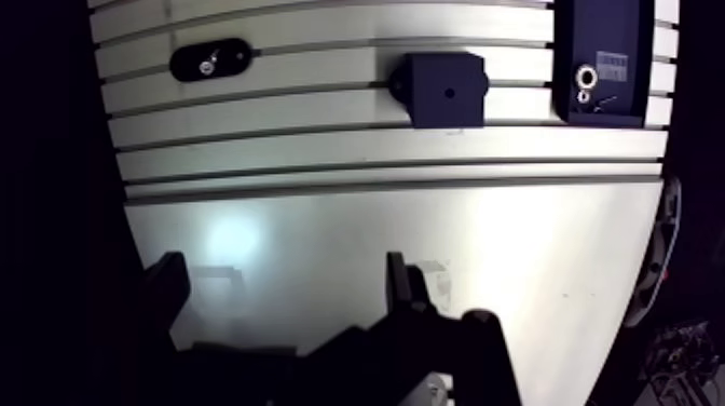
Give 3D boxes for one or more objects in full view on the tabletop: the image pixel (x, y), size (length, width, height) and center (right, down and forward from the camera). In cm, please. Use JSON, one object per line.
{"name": "black block", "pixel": [437, 90], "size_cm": [9.9, 7.5, 7.1], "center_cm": [8.0, -12.7, 43.5]}
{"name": "black oval plate", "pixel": [234, 55], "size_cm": [10.0, 4.4, 2.2], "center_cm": [-17.8, -17.0, 44.6]}

